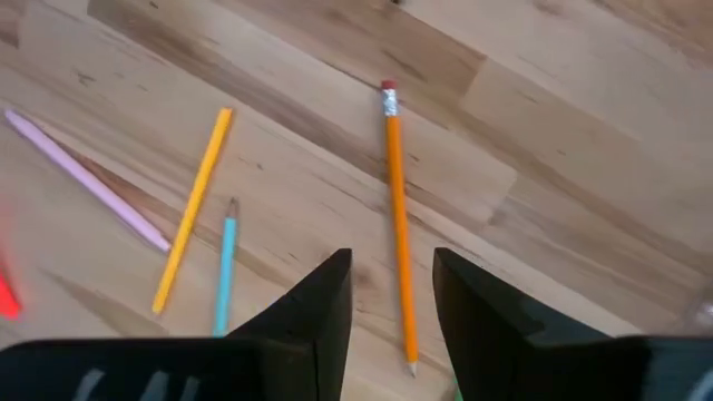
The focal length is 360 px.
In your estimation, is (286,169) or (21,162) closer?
(286,169)

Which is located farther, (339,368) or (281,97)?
(281,97)

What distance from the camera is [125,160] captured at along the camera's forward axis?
0.797ft

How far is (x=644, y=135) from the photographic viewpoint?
189 millimetres

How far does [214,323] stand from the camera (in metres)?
0.261

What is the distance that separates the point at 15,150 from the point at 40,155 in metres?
0.021

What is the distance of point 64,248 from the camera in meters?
0.269

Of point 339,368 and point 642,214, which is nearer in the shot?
point 339,368

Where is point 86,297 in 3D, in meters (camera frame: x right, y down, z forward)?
(-0.214, 0.075, 0.277)

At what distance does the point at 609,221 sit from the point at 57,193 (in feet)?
1.198

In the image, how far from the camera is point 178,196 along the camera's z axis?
0.796 ft

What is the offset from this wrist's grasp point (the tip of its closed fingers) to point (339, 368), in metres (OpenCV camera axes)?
(-0.016, 0.019, -0.028)

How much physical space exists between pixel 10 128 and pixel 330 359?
0.315m

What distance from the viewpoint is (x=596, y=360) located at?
0.140 feet

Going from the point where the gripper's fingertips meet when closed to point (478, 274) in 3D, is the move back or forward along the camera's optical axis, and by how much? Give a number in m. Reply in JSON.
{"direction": "back", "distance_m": 0.023}

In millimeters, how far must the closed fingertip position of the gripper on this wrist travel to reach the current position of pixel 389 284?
128

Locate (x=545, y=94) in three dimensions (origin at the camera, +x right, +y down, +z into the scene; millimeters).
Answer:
(98, -57, 192)

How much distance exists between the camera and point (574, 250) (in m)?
0.209

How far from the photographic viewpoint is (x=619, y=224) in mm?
201

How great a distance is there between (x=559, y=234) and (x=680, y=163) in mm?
69

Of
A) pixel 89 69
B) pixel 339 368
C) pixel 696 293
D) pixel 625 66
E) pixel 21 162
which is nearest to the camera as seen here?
pixel 339 368

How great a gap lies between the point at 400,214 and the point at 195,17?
0.169m

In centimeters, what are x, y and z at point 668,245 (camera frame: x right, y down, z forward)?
(17.1, 2.5, 20.0)

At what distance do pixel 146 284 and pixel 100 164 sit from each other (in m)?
0.091

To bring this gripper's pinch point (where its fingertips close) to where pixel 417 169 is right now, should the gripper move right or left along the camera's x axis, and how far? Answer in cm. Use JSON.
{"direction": "right", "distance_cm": 2.1}

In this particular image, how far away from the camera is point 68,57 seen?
232mm

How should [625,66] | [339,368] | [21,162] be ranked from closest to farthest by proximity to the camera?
[339,368]
[625,66]
[21,162]
